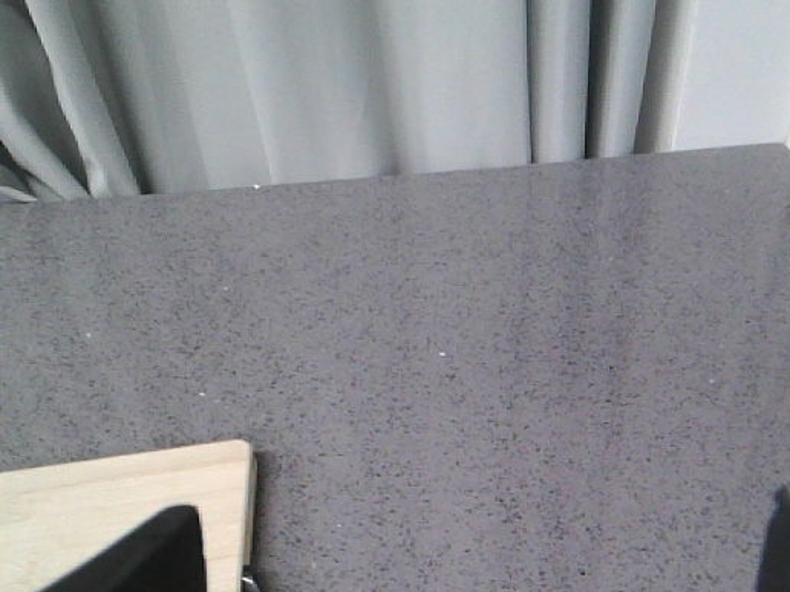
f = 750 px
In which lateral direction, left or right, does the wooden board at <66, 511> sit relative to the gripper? left
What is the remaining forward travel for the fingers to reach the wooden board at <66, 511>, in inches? 9.5
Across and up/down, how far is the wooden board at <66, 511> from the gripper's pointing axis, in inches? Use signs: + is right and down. [-8.6, 5.7]
